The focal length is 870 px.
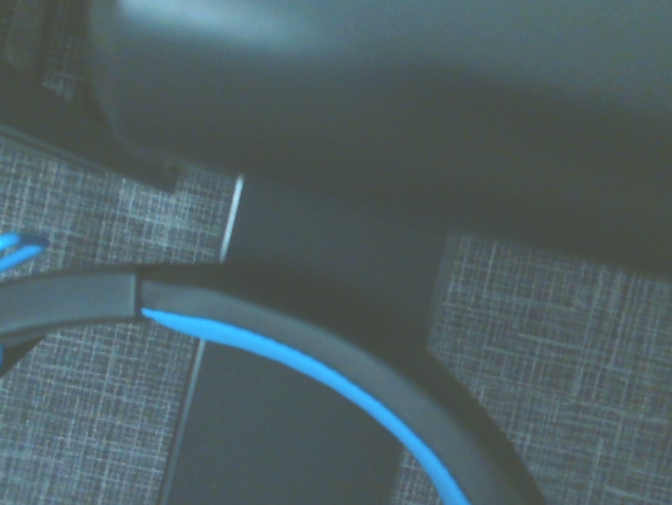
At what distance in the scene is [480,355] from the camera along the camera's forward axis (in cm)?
69.9

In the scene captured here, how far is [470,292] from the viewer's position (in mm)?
696

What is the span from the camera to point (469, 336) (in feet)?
2.287

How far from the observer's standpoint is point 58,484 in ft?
2.489

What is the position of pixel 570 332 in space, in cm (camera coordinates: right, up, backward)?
(18.9, -6.5, -70.7)

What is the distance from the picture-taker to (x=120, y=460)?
75.9 centimetres

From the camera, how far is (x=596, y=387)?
0.710m

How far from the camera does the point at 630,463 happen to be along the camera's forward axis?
719 millimetres

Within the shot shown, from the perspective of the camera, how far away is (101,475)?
0.759 m

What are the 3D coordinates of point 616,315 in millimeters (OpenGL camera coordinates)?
(227, -51, -708)

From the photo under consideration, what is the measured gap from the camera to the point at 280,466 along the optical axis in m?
0.151

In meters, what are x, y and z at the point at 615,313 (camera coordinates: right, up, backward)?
(0.225, -0.050, -0.708)
